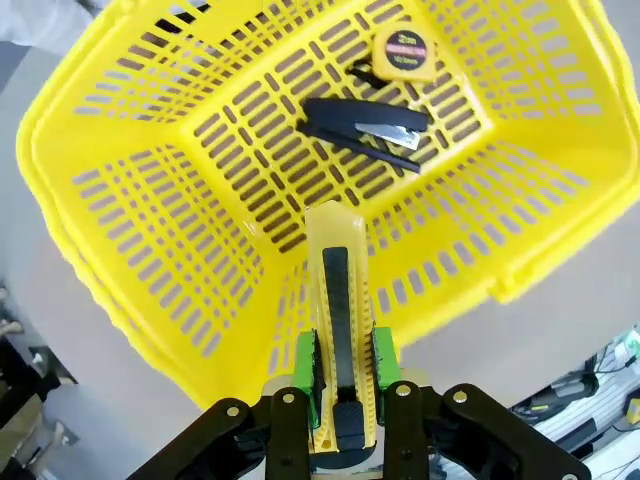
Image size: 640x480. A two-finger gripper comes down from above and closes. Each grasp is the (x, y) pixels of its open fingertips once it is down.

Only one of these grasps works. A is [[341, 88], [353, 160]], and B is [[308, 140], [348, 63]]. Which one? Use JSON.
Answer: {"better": "A", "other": "off_balance"}

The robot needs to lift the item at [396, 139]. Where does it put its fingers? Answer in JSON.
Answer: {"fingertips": [[353, 161], [372, 89]]}

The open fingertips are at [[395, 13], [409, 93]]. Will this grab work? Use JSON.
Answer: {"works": true}

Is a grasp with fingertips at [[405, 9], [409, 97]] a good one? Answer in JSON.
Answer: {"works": true}

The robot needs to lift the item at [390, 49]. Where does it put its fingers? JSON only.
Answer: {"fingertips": [[376, 22], [410, 92]]}

